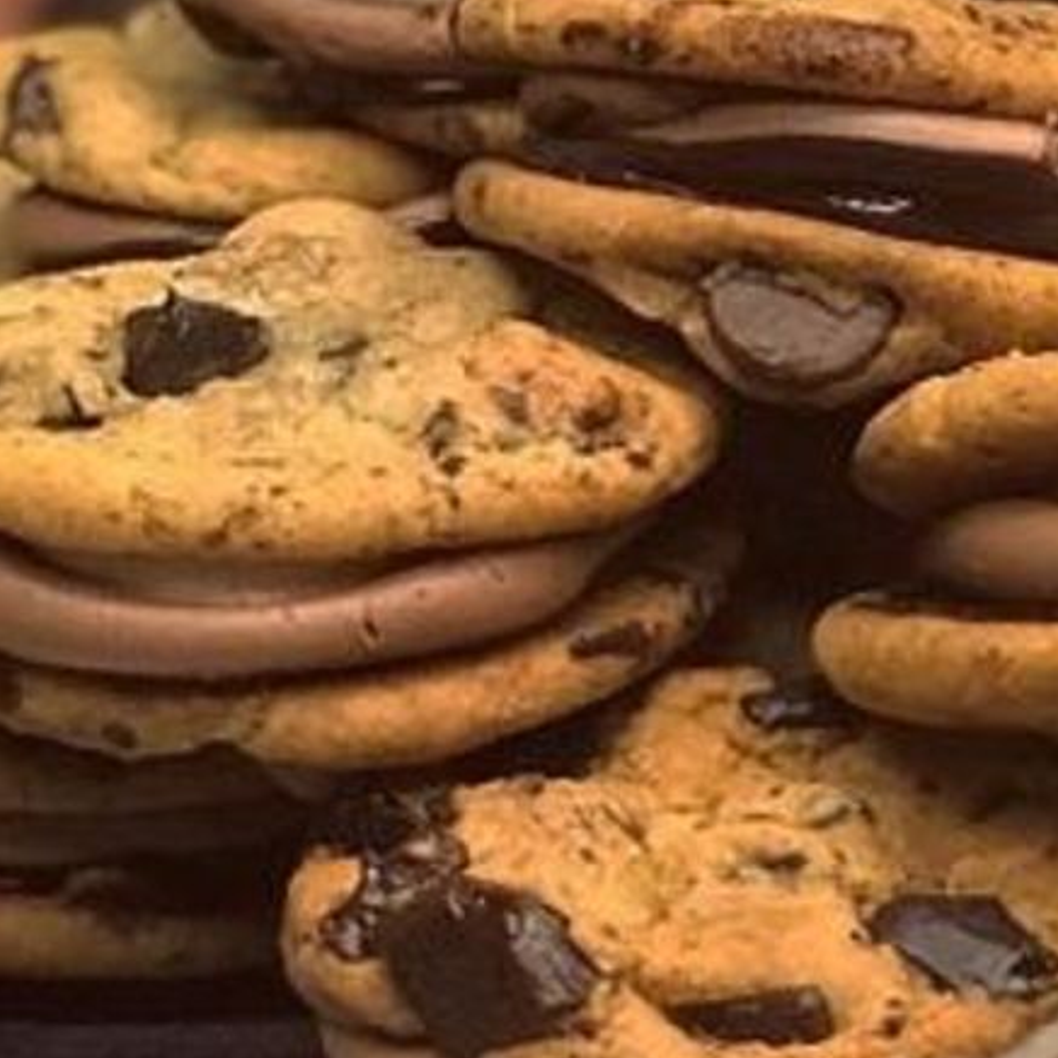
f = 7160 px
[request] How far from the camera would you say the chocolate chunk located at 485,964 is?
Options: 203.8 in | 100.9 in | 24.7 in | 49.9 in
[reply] 24.7 in
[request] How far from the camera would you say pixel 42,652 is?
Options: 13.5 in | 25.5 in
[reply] 25.5 in
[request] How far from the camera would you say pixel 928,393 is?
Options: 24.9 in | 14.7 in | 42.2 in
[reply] 24.9 in
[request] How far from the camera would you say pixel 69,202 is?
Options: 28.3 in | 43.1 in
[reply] 28.3 in
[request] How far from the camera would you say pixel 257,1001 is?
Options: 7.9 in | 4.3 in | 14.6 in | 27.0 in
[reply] 27.0 in
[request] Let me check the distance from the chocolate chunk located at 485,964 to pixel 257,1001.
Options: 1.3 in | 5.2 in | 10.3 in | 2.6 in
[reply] 2.6 in
